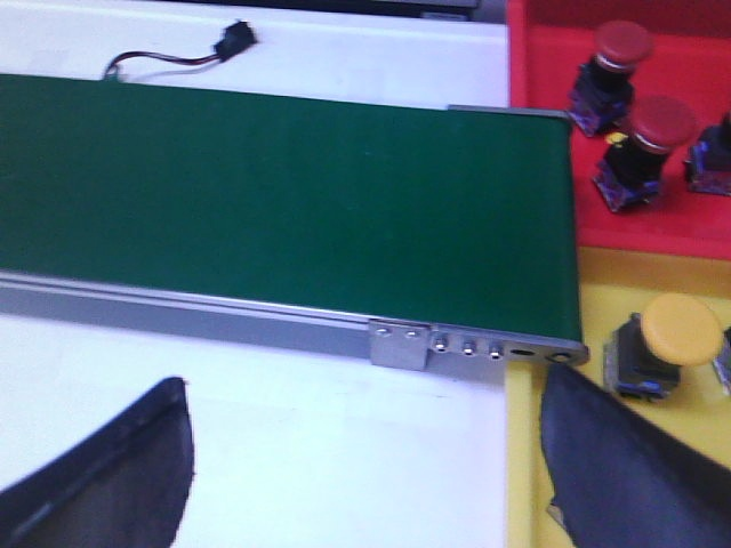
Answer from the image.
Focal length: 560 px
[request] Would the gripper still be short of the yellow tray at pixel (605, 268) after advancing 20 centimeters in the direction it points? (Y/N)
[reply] Y
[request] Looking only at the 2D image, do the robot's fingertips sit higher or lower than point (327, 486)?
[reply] The robot's fingertips are higher in the 2D image.
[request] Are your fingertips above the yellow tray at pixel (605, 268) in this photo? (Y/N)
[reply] N.
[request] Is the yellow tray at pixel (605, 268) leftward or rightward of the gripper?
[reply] I'm going with right.
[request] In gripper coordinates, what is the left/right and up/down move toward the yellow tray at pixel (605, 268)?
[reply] Move 15.3 centimeters to the right and 6.2 centimeters down.
